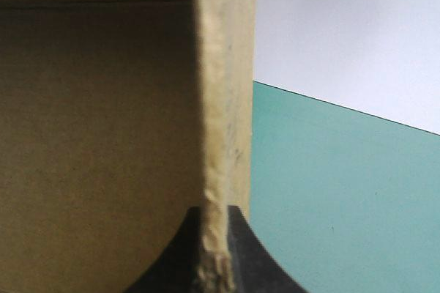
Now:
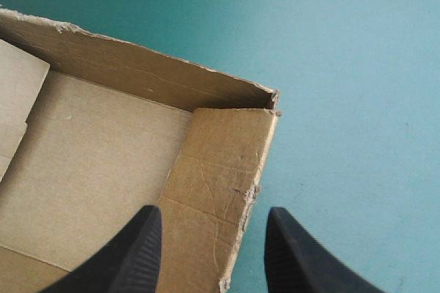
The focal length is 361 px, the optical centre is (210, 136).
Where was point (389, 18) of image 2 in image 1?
[318, 159]
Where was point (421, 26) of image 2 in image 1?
[339, 164]
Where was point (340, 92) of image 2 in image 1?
[290, 207]
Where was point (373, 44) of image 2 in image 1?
[309, 175]
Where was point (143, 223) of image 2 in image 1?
on the gripper
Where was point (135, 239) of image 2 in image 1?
on the gripper
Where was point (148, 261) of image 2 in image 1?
on the gripper
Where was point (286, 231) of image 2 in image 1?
on the gripper
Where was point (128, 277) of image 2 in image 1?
on the gripper
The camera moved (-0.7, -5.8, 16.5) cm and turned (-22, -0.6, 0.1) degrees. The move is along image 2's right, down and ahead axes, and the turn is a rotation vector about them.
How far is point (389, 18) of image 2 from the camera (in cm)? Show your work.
Match in image 1: (318, 159)
Lens distortion: small
With the camera's turn undone = (318, 159) rotated by (22, 0.6, -0.1) degrees = (328, 16)
Parallax in x = 328 - 389 = -61 px
Pixels from centre = 328 - 210 = 118 px
Depth = (focal length * move right - pixels from centre * move ahead) / parallax = (361 * (-0.7) - 118 * 16.5) / (-61) = (-252.7 - 1947) / (-61) = -2199.7 / (-61) = 36.1 cm
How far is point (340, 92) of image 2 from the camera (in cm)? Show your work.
Match in image 1: (290, 207)
Lens distortion: small
With the camera's turn undone = (290, 207) rotated by (22, 0.6, -0.1) degrees = (294, 67)
Parallax in x = 294 - 340 = -46 px
Pixels from centre = 294 - 210 = 84 px
Depth = (focal length * move right - pixels from centre * move ahead) / parallax = (361 * (-0.7) - 84 * 16.5) / (-46) = (-252.7 - 1386) / (-46) = -1638.7 / (-46) = 35.6 cm
